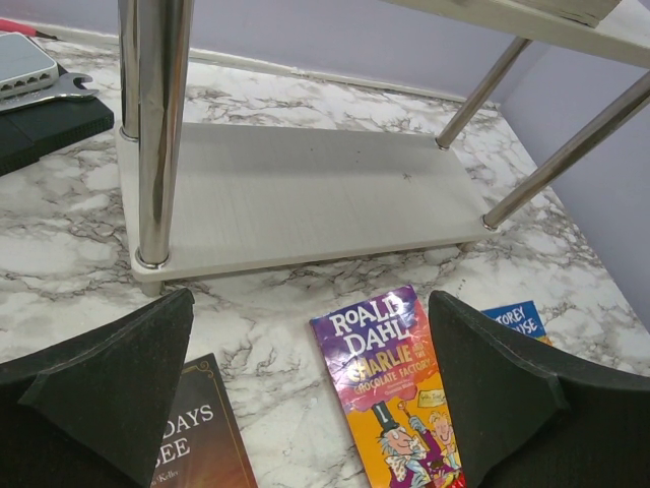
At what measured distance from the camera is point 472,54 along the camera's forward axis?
0.843m

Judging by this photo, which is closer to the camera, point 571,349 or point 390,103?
point 571,349

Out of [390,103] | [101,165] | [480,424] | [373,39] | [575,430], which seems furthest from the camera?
[390,103]

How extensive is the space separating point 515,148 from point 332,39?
47.4 cm

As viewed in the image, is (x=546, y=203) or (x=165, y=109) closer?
(x=165, y=109)

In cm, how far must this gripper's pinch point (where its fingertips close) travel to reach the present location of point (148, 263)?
26.5

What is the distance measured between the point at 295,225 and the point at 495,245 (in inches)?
15.41

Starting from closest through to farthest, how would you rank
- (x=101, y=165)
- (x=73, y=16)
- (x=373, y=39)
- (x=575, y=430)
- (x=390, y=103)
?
(x=575, y=430) → (x=101, y=165) → (x=73, y=16) → (x=373, y=39) → (x=390, y=103)

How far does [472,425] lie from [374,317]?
359 millimetres

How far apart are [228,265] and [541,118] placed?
0.848 meters

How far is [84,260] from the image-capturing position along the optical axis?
0.407m

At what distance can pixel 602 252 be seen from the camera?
798mm

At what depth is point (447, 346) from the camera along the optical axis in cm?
12.7

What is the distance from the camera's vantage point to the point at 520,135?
0.959 metres

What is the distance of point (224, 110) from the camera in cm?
60.7

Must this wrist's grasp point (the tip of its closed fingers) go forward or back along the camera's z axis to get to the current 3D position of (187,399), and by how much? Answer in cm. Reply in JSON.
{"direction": "forward", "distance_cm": 21.3}

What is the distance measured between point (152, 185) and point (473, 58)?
80.9cm

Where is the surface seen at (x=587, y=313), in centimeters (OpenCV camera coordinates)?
(44.1, 11.0, 67.0)

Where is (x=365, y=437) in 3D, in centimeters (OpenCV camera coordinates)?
(3.7, 19.1, 40.1)

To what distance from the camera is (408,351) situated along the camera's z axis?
1.469ft

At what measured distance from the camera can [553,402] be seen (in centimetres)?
6.8

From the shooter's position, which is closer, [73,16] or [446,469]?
[446,469]

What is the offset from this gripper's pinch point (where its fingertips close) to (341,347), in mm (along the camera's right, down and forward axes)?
(22, 90, 294)

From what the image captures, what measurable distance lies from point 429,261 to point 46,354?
1.807 feet

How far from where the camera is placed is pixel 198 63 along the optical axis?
2.104 feet

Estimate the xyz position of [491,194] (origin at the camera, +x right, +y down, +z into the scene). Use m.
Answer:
(0.309, -0.103, 0.753)

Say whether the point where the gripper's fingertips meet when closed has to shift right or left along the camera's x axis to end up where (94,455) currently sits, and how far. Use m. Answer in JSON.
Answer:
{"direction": "left", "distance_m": 0.044}
